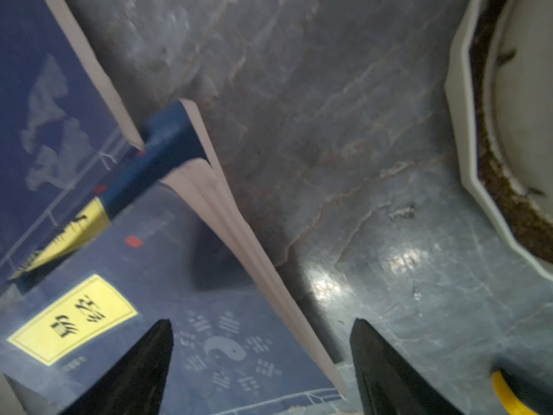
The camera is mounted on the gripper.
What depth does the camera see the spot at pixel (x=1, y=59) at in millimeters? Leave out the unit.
110
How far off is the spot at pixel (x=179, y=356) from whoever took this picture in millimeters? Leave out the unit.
131
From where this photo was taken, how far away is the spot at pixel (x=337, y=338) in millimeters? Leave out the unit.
133
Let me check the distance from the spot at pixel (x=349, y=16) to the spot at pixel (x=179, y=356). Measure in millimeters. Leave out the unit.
178
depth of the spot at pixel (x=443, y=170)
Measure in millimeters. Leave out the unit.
104
